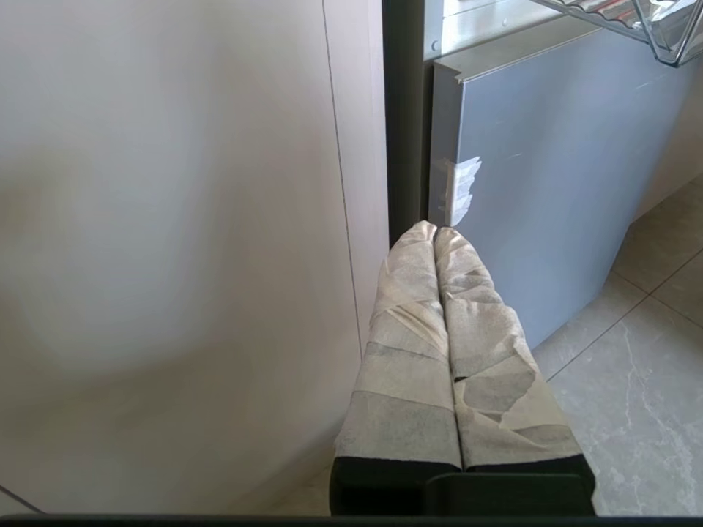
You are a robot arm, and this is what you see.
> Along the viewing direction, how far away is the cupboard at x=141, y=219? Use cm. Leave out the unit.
46
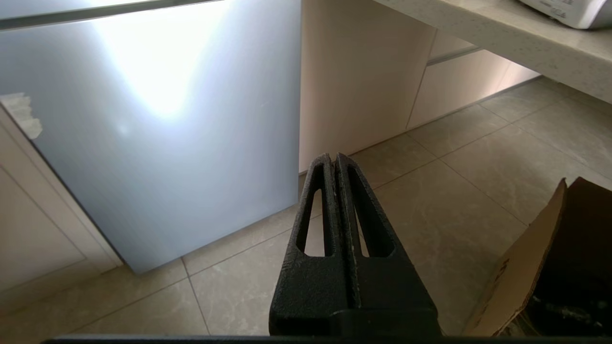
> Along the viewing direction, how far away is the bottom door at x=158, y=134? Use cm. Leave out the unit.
74
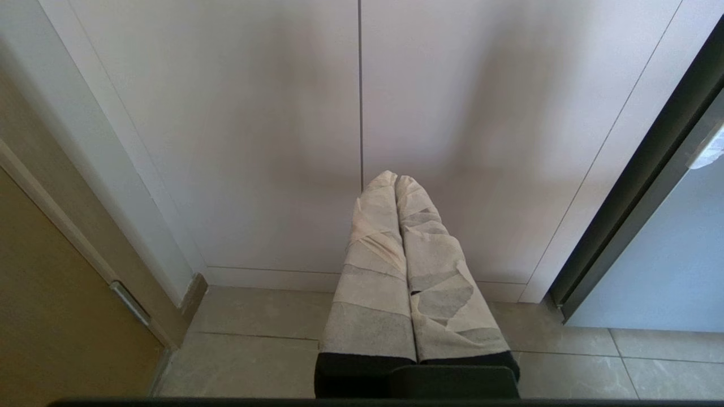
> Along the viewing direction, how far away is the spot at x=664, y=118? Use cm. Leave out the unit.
69
